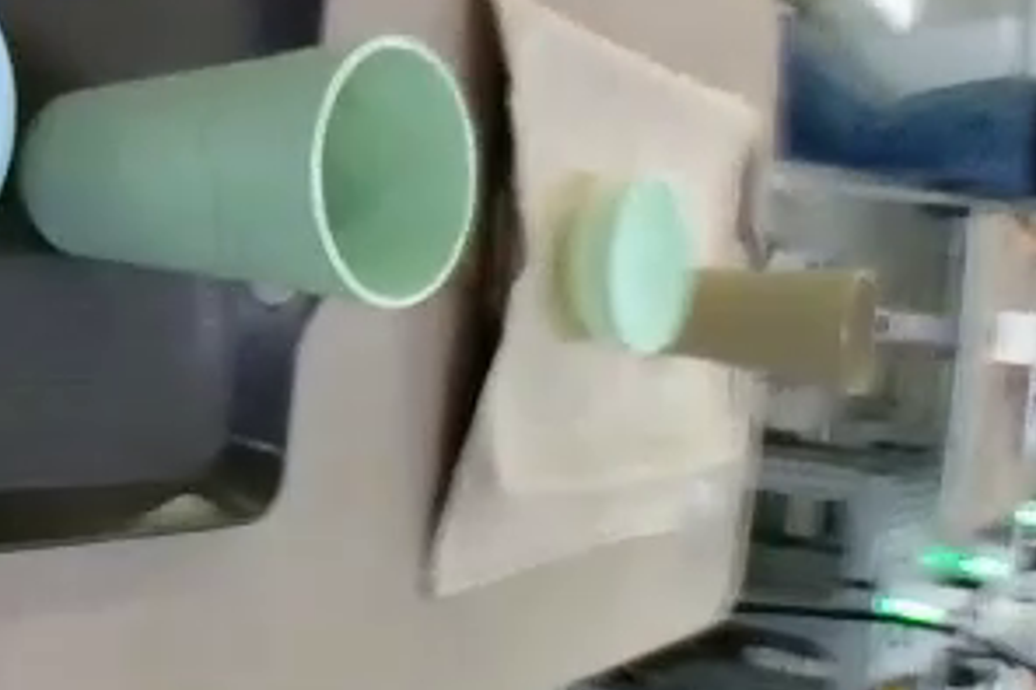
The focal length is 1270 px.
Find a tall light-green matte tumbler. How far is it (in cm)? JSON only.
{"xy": [267, 152], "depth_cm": 37.8}
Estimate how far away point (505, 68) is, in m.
0.74
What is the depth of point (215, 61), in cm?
54.8
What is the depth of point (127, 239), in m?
0.45
